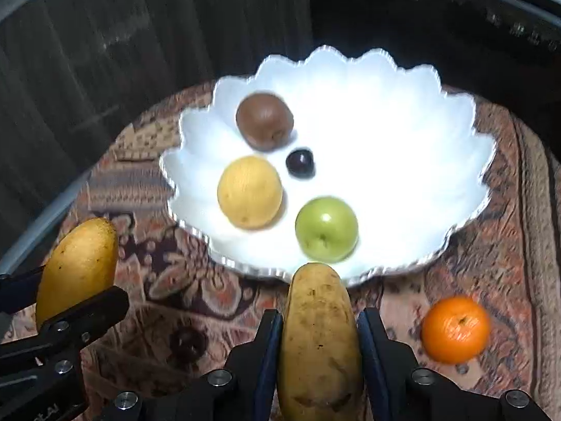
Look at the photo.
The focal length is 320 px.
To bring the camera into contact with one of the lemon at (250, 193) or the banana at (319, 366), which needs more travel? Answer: the lemon
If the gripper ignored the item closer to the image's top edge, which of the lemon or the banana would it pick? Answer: the banana
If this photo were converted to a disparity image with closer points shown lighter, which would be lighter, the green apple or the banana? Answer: the banana
